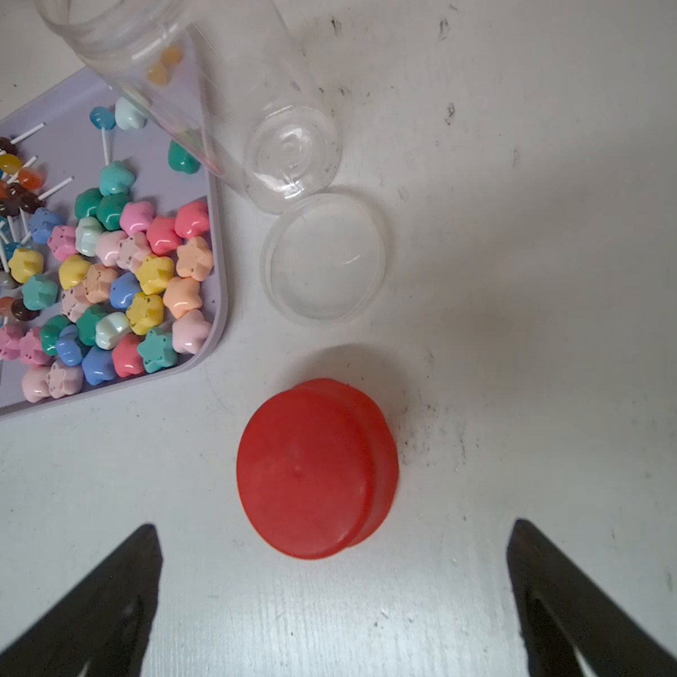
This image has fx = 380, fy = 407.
- Sweeping a sheet leftward across the whole view, which ends up covered last: the red lid or the tray among pastel star-shaped candies?
- the tray among pastel star-shaped candies
- If the tray among pastel star-shaped candies is struck on the side facing toward the red lid, which way does it get knocked from the camera's view, right or left?
- left
- If an editor dragged the two together until they overlapped, respecting occlusion by depth, which of the red lid or the tray among pastel star-shaped candies would stay fully visible?
- the red lid
